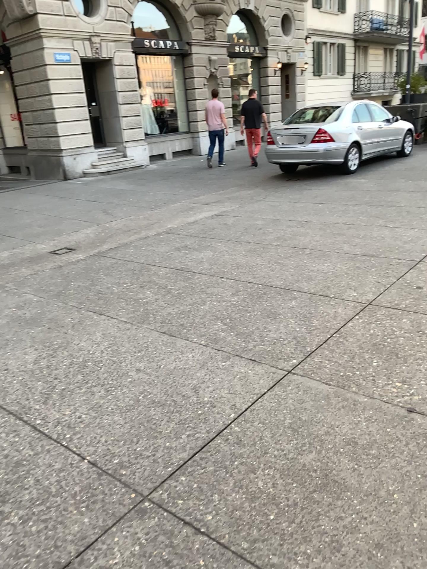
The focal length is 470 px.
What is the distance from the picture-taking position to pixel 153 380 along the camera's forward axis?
109 inches

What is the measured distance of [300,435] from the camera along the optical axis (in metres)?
2.19

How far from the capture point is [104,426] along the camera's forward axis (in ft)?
7.82

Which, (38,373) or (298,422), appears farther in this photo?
(38,373)

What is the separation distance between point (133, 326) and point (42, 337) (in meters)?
0.66

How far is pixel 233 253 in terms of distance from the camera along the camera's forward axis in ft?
16.4

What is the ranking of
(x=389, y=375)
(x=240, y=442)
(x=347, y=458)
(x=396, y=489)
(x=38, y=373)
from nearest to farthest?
(x=396, y=489) < (x=347, y=458) < (x=240, y=442) < (x=389, y=375) < (x=38, y=373)

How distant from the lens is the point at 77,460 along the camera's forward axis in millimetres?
2164

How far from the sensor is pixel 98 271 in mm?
4805

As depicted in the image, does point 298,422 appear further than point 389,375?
No

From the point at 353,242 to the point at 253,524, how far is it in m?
3.70

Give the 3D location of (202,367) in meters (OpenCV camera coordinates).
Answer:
(-0.07, 0.51, 2.86)

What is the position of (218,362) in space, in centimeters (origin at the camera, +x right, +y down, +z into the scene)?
(2, 48, 289)

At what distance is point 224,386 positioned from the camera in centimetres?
263

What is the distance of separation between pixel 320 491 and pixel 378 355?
3.72 ft

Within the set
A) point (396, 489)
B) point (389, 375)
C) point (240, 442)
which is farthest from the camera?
point (389, 375)

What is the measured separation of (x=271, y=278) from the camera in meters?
4.20

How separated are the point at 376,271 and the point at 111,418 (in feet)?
8.73

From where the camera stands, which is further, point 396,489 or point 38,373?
point 38,373

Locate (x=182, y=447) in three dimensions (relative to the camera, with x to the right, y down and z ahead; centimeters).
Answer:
(-15, 76, 219)

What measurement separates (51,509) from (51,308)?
2.27 metres

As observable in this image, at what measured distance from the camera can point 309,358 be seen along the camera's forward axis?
282 centimetres

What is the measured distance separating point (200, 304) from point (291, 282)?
0.84 m
